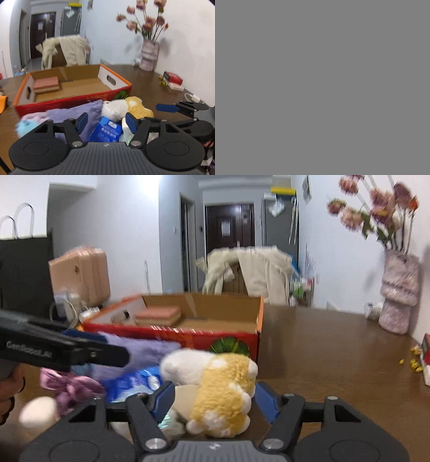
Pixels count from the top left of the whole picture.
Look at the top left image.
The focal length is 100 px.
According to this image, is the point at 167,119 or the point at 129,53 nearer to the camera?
the point at 167,119

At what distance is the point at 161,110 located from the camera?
222mm

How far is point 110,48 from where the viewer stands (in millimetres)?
1295

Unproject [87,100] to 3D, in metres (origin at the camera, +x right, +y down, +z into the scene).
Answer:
(-0.048, 0.025, 0.238)

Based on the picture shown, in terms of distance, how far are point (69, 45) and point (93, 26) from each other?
103.4cm

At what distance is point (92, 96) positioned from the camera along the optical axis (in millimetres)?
240

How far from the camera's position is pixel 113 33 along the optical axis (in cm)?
117.6

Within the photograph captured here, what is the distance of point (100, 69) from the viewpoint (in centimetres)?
46.6

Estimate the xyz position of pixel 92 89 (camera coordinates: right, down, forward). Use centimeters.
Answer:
(-5.6, -0.2, 38.9)

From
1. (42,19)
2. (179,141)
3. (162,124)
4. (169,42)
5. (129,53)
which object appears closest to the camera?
(179,141)

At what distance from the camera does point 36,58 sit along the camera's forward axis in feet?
11.517

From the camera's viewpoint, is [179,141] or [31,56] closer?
[179,141]

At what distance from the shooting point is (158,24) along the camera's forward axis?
483 mm

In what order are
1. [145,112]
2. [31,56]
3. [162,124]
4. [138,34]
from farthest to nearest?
[31,56] → [138,34] → [145,112] → [162,124]

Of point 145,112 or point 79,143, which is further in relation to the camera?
point 145,112

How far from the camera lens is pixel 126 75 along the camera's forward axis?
57.1cm

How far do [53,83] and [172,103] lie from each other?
489 mm

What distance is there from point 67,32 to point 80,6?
0.948 meters

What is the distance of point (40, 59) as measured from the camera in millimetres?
3395

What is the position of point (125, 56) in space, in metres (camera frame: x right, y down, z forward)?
(0.204, -0.367, 1.065)

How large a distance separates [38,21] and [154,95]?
4.910 meters

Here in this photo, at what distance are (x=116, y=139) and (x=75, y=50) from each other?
1045mm

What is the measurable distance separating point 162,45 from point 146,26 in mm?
221
